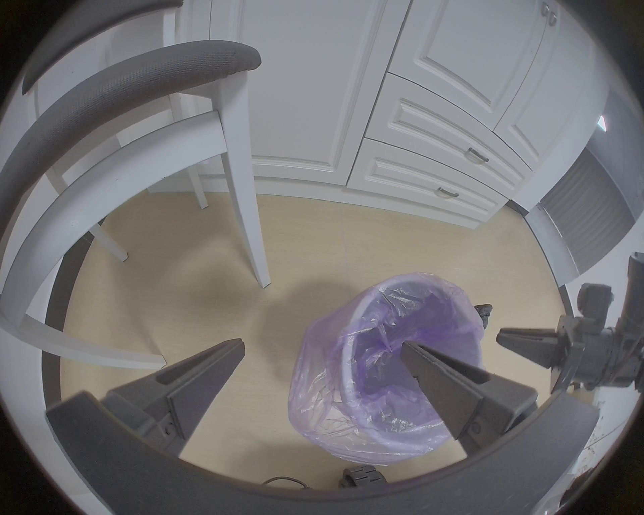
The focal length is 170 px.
Query: Looking at this photo, is pixel (392, 196) or pixel (218, 402) farther from where the picture was taken?
Result: Pixel (392, 196).
Query: For this image, determine the depth of pixel (272, 272).
Result: 0.455 metres.
Query: the depth at pixel (453, 272)?
Result: 0.577 metres.
Query: Estimate the distance between the camera and pixel (364, 405).
Result: 0.141 metres.
Query: distance camera pixel (245, 401)
Result: 0.288 metres.
Query: Find the depth of pixel (283, 366).
Result: 0.343 metres.
